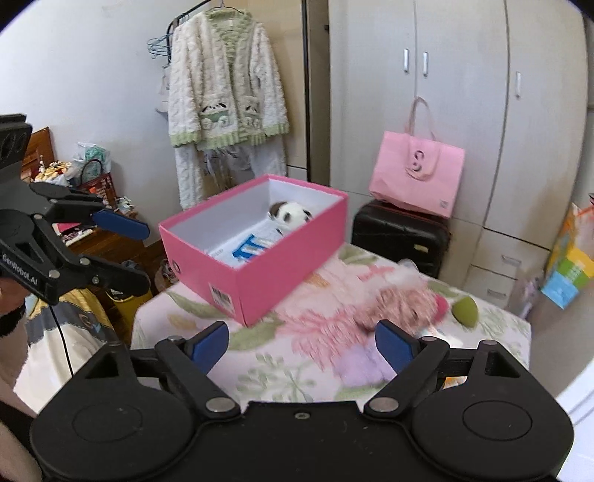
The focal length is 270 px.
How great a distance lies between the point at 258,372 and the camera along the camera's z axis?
0.274 metres

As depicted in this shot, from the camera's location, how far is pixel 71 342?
48.2 cm

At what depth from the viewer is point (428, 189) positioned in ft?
2.316

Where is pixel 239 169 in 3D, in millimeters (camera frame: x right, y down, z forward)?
(-289, -437, 1238)

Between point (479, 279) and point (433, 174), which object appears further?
point (479, 279)

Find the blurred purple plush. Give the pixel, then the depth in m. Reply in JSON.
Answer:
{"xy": [362, 365], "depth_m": 0.274}

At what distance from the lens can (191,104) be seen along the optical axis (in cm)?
71.0

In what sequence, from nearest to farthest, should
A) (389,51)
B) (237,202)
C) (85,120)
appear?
(237,202) < (389,51) < (85,120)

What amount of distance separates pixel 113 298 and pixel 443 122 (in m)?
1.259

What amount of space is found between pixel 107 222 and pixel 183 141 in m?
0.676

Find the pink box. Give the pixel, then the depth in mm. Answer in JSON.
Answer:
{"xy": [282, 267], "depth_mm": 327}

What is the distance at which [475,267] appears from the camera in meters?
0.848

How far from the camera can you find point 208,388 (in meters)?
0.060

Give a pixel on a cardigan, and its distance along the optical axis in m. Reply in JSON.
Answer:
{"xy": [227, 100], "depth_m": 0.784}

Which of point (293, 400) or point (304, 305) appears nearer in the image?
point (293, 400)

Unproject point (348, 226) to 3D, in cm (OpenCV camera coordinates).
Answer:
(18.3, -13.6, 104.0)

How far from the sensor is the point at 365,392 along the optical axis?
0.249 meters

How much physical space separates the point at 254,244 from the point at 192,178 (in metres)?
0.592

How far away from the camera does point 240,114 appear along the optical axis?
853 millimetres

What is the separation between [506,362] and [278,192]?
467mm
